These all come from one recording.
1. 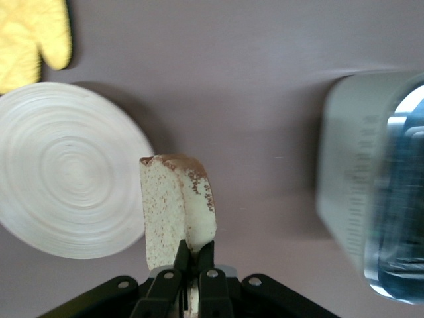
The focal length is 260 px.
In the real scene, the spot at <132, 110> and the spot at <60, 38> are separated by 143 mm, point to point.
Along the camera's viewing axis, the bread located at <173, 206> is 157 mm out.
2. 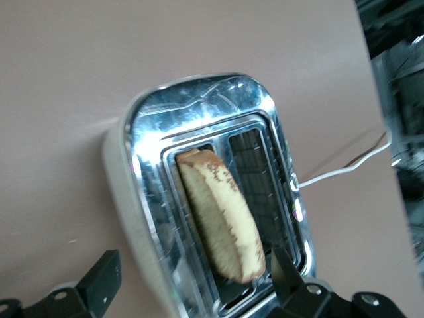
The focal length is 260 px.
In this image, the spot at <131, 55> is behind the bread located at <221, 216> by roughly 194 mm.
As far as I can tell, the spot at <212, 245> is 195 mm from the camera.
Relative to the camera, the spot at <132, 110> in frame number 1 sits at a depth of 417 mm.
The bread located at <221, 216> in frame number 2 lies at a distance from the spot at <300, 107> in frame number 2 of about 417 mm.
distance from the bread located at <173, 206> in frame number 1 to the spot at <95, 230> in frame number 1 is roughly 378 mm
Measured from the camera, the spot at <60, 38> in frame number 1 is 373 mm away.
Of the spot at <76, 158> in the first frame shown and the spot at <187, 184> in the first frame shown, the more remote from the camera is the spot at <76, 158> in the first frame shown.
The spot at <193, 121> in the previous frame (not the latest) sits 416 mm from the camera.
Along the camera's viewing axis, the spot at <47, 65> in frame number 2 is 313 mm out.
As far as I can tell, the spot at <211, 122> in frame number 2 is 212 mm from the camera.
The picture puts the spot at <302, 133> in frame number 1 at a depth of 413 mm.
